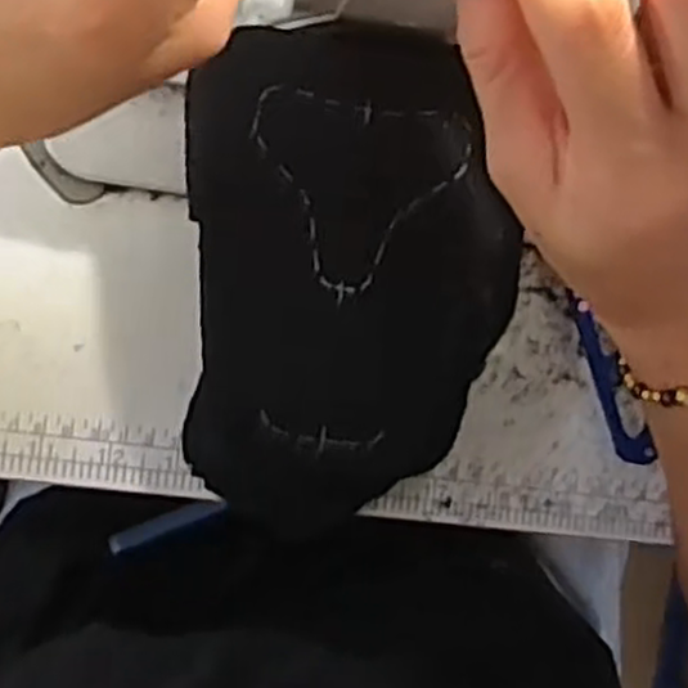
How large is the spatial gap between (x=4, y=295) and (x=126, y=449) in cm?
7.4

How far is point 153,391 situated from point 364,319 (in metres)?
0.102

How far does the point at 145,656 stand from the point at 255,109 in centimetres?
17.7

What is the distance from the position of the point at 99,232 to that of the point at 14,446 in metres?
0.089

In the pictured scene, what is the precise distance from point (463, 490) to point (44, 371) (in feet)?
0.564

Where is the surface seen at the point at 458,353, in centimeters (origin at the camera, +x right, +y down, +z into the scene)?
(4.1, 0.3, 34.6)

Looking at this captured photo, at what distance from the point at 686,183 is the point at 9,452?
0.899 ft

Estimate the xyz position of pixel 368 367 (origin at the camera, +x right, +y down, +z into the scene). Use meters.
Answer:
(0.008, 0.008, 0.324)

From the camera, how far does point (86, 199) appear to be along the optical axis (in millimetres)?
379

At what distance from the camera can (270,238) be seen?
1.054ft

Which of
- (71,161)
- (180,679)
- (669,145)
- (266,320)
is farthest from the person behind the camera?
(71,161)

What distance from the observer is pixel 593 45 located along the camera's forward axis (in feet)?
0.611

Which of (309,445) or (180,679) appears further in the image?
(309,445)

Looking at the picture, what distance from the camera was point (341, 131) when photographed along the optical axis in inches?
12.55

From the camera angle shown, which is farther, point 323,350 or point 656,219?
point 323,350

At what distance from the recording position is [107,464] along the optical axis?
0.378 m

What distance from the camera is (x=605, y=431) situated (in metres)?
0.398

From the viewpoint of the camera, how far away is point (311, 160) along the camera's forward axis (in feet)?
1.045

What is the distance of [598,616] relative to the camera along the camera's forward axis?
1.935 ft

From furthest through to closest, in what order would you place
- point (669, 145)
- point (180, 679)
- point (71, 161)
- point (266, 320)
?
point (71, 161), point (266, 320), point (180, 679), point (669, 145)

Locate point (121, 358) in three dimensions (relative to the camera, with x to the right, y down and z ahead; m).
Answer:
(-0.086, 0.006, 0.380)

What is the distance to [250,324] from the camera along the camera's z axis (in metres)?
0.323
